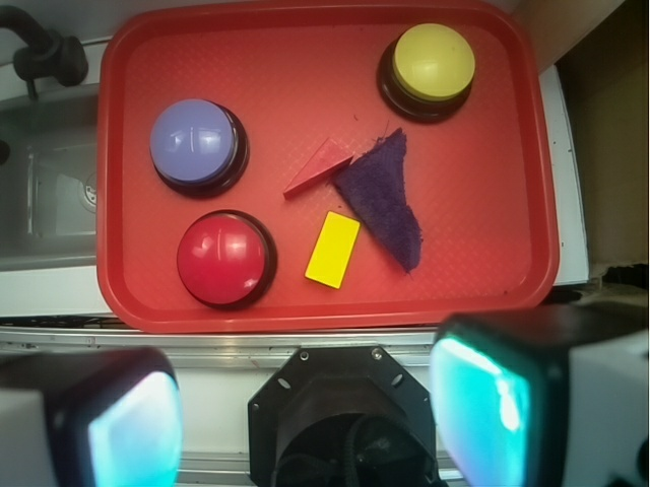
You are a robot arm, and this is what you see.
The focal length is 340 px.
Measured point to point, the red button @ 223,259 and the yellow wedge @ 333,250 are 9.1 centimetres apart.
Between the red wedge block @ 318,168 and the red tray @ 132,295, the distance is 19.5 centimetres.
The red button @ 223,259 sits 26.3 centimetres from the camera.
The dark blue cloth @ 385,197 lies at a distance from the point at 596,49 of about 24.4 centimetres.
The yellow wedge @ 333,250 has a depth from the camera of 28.5 centimetres.
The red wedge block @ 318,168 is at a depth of 27.6 centimetres.
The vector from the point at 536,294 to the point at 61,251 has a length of 42.9 centimetres.
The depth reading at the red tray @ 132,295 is 28.9 centimetres.
